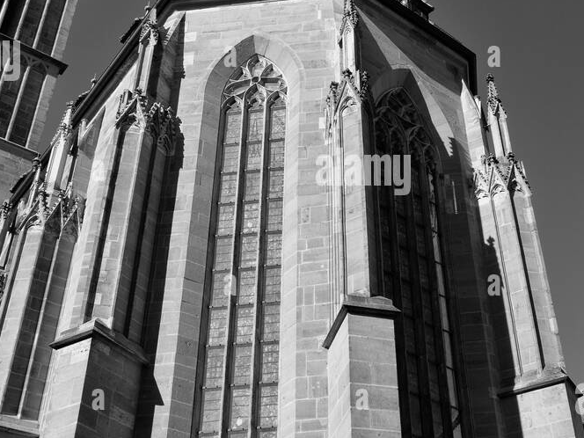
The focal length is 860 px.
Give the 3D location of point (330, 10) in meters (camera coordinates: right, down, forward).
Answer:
(0.72, -3.91, 16.08)

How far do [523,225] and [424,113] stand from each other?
3175 millimetres

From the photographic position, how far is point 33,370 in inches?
524

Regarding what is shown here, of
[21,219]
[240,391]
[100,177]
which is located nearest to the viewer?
[240,391]

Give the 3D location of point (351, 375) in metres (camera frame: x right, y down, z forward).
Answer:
(0.68, 1.79, 9.79)

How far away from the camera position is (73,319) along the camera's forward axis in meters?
11.8

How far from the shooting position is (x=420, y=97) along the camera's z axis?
53.0 feet

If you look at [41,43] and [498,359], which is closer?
[498,359]

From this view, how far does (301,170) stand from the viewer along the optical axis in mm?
13576

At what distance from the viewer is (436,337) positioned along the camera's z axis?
42.9 feet

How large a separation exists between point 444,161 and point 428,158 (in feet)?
1.03

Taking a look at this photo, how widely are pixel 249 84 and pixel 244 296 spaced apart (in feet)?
14.6

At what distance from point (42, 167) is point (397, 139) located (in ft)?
27.6

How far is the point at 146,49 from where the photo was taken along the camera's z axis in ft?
50.3

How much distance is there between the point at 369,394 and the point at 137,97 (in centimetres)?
696

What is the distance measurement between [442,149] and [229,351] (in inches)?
236

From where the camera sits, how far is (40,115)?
117ft

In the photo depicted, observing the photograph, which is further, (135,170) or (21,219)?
(21,219)

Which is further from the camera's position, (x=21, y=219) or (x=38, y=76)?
(x=38, y=76)

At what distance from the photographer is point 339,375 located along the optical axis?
33.4 feet

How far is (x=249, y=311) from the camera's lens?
41.4 feet

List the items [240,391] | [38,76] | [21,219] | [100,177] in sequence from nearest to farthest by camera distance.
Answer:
1. [240,391]
2. [100,177]
3. [21,219]
4. [38,76]

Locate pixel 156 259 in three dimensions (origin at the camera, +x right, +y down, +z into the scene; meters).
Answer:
(-2.03, 0.60, 13.10)
